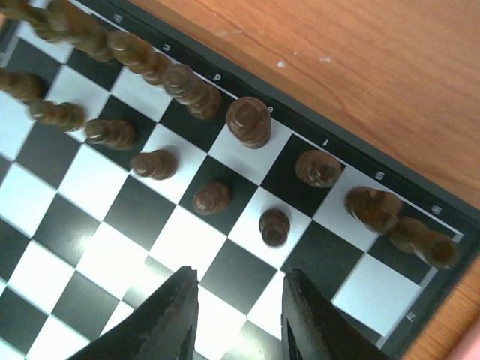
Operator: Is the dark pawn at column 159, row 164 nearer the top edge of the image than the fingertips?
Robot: Yes.
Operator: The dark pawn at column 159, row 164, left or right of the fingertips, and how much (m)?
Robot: My estimate is 0.040 metres to the left.
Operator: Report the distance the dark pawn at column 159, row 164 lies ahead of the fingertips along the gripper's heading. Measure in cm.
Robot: Approximately 5.4 centimetres.
